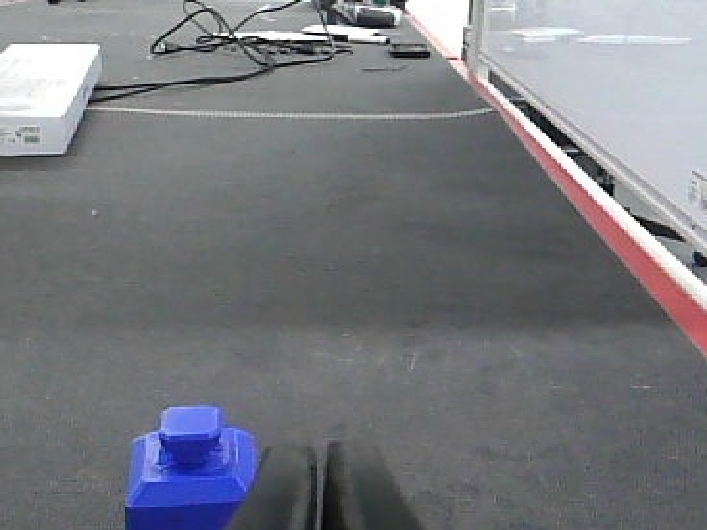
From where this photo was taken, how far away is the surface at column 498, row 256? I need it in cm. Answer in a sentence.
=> The distance from the camera to the surface at column 498, row 256 is 79.0 cm.
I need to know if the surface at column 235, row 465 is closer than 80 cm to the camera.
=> Yes.
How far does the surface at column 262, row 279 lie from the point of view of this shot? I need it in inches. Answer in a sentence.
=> The range from the camera to the surface at column 262, row 279 is 28.7 in.
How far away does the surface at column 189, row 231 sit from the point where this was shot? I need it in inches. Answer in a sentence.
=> Seen from the camera, the surface at column 189, row 231 lies at a depth of 32.9 in.
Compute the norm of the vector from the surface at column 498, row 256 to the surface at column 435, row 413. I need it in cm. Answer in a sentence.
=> From the surface at column 498, row 256 to the surface at column 435, row 413 it is 28.1 cm.
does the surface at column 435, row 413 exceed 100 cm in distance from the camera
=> No.
